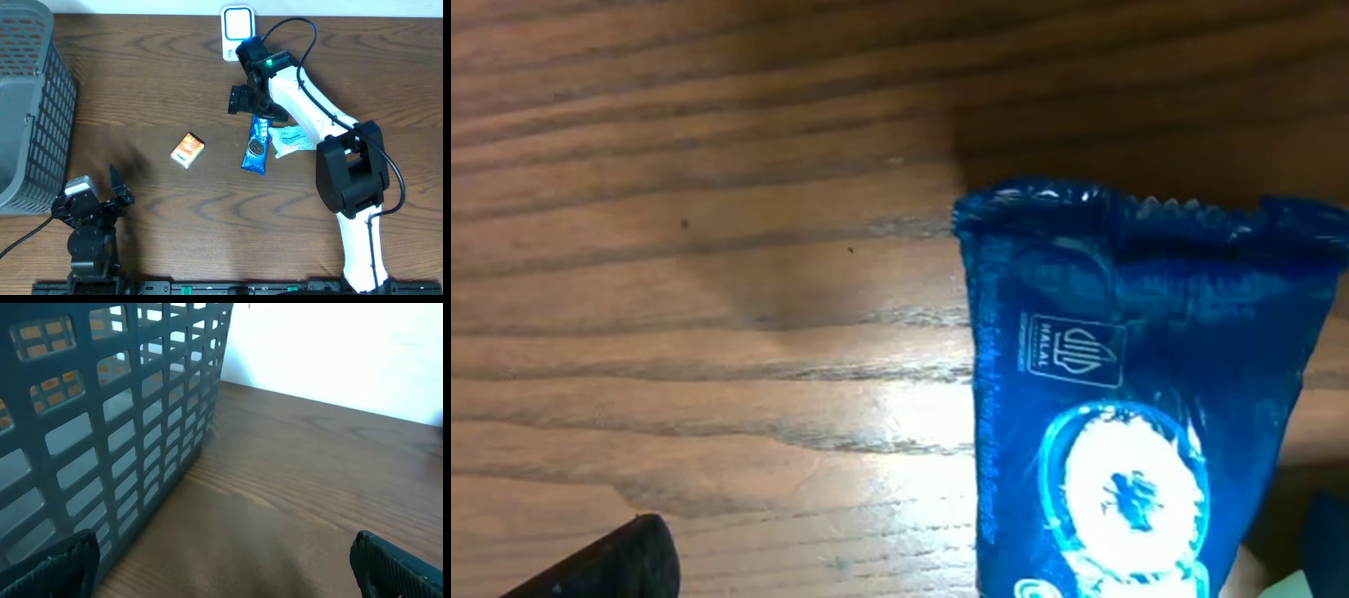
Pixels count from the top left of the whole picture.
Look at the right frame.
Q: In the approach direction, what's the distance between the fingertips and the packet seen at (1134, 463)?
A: approximately 1.0 cm
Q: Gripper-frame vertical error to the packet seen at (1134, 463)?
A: up by 1.0 cm
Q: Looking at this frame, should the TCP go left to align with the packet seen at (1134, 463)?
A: no
